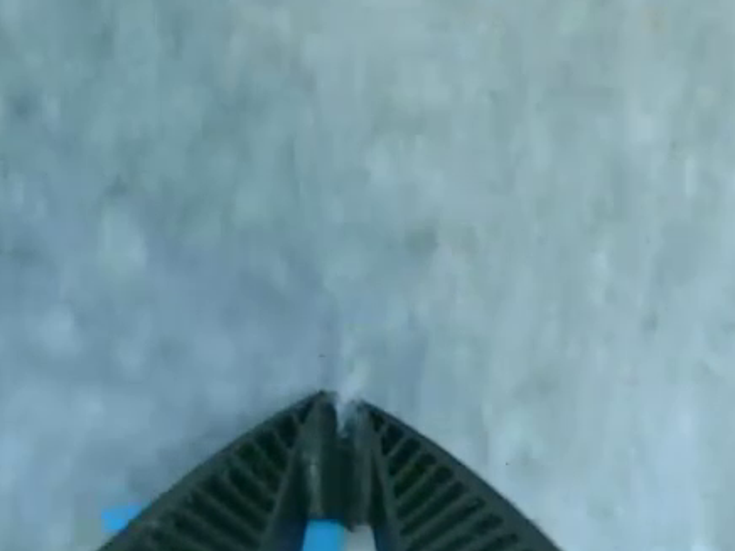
Input: How far is it from the surface at (37, 206) over to the surface at (358, 76)?
Output: 55 millimetres
Input: Give me the depth of the surface at (63, 444).
Output: 122 millimetres
Input: From where this photo was taken, how far away is the surface at (402, 160)?
Output: 125 millimetres
Input: depth from camera for the surface at (37, 206)
Output: 122 millimetres
